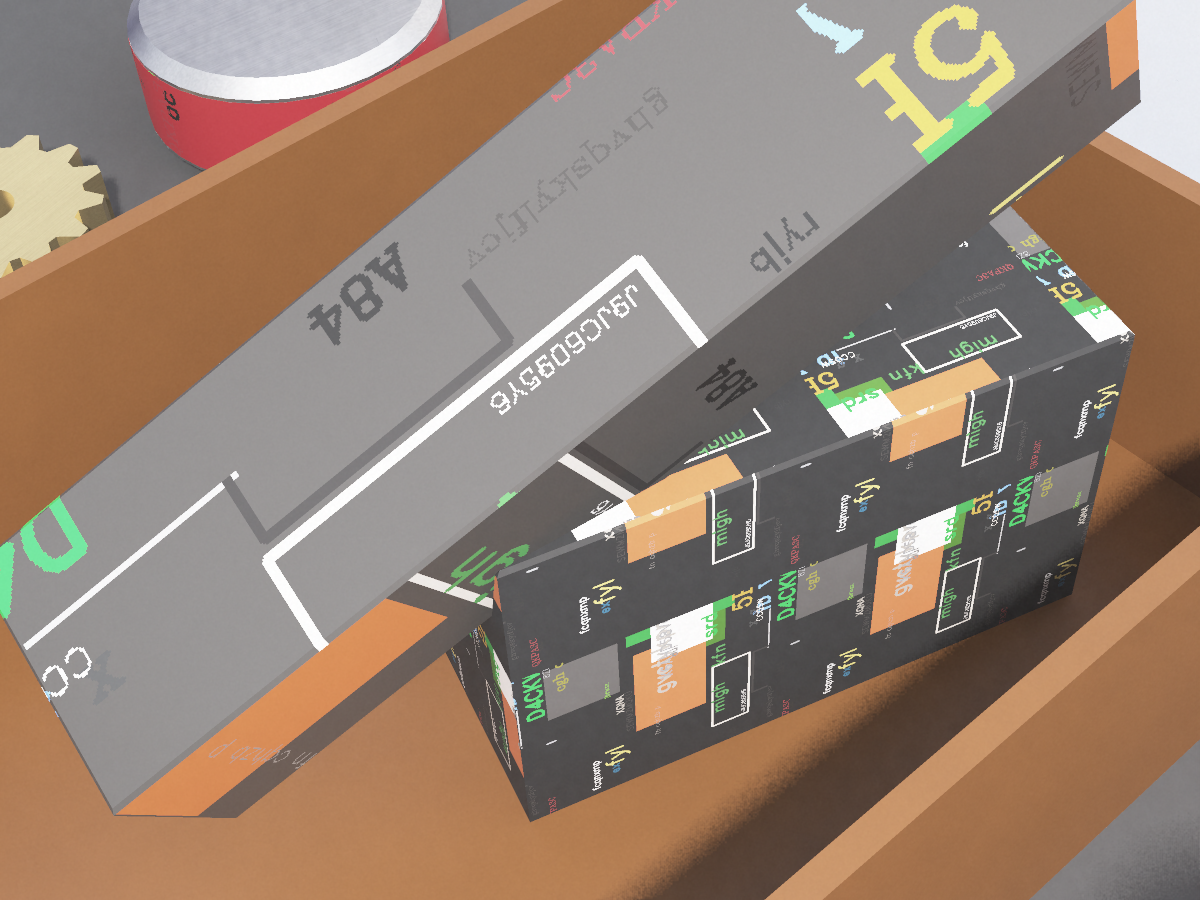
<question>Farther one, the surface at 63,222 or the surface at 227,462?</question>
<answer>The surface at 63,222</answer>
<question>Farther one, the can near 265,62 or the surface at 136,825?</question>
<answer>The can near 265,62</answer>
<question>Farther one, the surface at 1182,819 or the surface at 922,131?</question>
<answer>The surface at 1182,819</answer>
